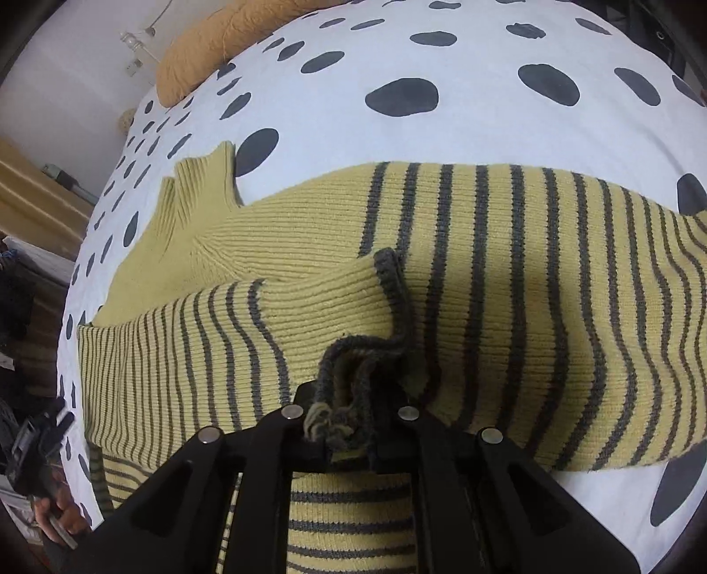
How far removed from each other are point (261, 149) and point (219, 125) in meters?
0.183

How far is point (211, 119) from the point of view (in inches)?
14.36

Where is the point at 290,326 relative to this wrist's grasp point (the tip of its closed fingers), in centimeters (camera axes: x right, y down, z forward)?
(-3.0, -2.0, -0.5)

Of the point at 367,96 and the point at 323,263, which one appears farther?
the point at 367,96

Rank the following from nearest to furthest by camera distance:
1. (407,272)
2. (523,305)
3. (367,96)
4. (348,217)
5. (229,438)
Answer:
(229,438) → (523,305) → (407,272) → (348,217) → (367,96)

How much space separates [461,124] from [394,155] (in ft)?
0.209

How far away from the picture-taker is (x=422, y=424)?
7.1 centimetres

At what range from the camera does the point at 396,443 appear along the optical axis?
0.068 meters

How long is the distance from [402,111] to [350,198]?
134 millimetres

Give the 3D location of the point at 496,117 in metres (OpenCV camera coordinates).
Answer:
(0.116, -0.140, 0.163)

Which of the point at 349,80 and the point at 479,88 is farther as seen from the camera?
the point at 349,80

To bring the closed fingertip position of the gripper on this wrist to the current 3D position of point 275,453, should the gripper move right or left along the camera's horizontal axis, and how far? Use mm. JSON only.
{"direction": "left", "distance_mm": 20}

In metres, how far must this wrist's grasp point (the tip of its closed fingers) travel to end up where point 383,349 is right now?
0.036

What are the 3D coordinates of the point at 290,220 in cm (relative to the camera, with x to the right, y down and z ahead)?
(-3.4, -4.0, 14.6)

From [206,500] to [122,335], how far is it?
24.0 cm

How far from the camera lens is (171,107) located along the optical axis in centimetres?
65.3

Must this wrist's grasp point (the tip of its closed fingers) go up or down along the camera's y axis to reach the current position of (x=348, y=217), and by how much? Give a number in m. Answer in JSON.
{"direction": "up", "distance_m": 0.073}

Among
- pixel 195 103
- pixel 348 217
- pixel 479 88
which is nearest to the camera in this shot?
pixel 348 217

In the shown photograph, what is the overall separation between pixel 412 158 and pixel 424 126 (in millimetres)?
41

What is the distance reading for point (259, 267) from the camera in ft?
0.488

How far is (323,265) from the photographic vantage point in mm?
129

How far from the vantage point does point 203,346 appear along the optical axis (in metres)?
0.146

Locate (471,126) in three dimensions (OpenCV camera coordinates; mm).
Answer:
(92, -127, 167)

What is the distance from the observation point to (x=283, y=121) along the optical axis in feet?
0.839

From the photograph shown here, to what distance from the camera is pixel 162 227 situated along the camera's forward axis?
24.2 cm

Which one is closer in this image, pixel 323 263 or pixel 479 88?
pixel 323 263

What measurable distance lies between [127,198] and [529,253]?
0.695m
